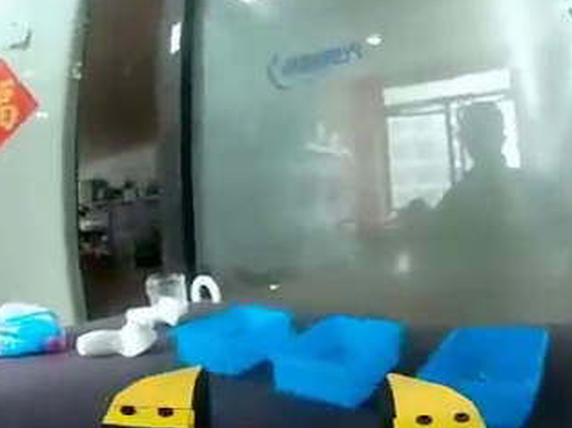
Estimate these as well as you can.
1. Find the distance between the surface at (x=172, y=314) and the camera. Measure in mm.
The estimated depth of the surface at (x=172, y=314) from the camera is 710 mm.
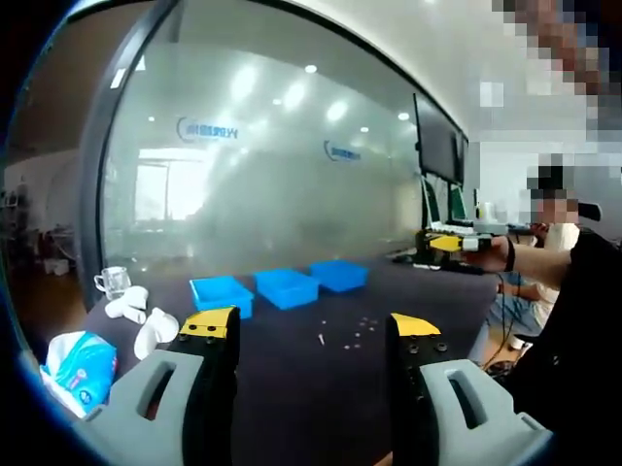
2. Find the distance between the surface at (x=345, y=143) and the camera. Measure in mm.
The estimated depth of the surface at (x=345, y=143) from the camera is 977 mm.
